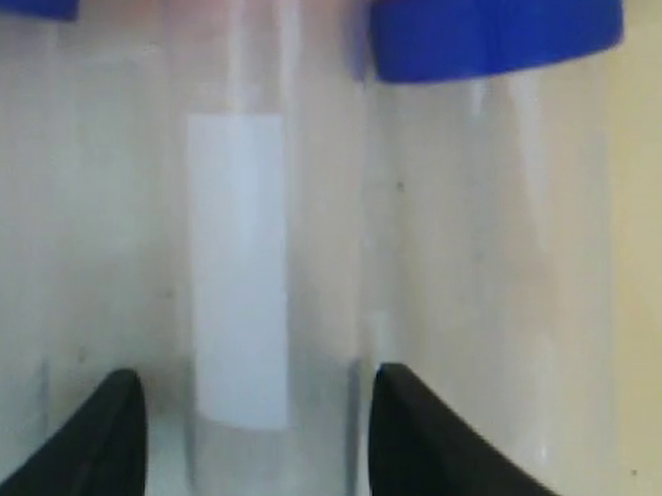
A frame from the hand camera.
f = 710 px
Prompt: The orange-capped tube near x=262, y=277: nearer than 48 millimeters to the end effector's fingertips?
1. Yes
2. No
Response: 1. Yes

